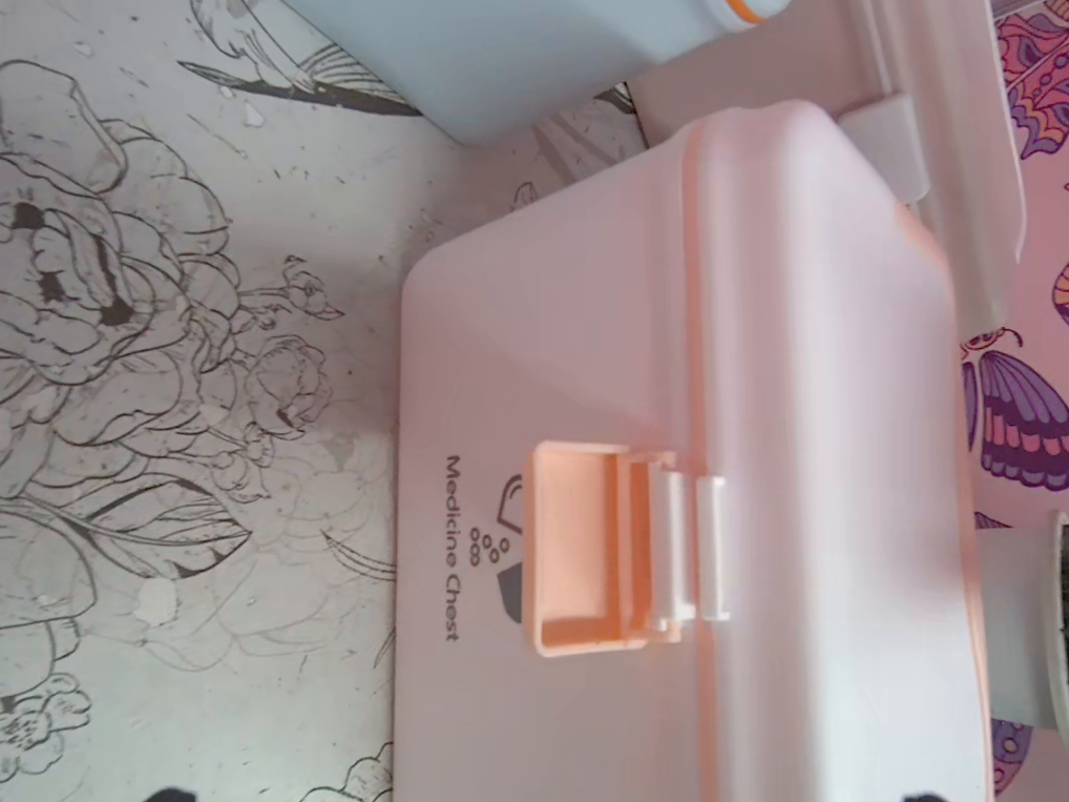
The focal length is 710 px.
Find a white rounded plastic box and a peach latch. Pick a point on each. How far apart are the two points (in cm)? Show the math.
White rounded plastic box: pixel (694, 617), depth ~ 16.6 cm
Peach latch: pixel (624, 542), depth ~ 17.0 cm
Gap in the image plane ~ 2.3 cm
Depth gap = 17.0 - 16.6 = 0.4 cm
Total distance = sqrt(gap in the image plane**2 + depth gap**2) = sqrt(2.3**2 + 0.4**2) = 2.3 cm
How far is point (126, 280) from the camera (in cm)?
19.5
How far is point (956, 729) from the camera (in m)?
0.21
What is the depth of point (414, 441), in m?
0.25
